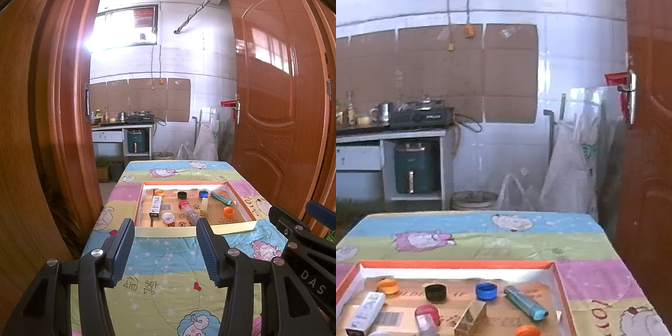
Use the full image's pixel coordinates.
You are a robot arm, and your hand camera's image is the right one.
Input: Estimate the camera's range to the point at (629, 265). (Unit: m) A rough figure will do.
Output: Roughly 1.13 meters.
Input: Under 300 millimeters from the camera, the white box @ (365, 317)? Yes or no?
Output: No
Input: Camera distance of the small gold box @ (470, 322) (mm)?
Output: 377 millimeters from the camera.
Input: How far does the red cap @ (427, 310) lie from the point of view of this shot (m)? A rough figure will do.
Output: 0.40 meters.
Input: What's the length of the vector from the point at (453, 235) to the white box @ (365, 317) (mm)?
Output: roughly 315 millimeters
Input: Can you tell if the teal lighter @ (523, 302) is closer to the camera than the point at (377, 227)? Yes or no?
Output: Yes
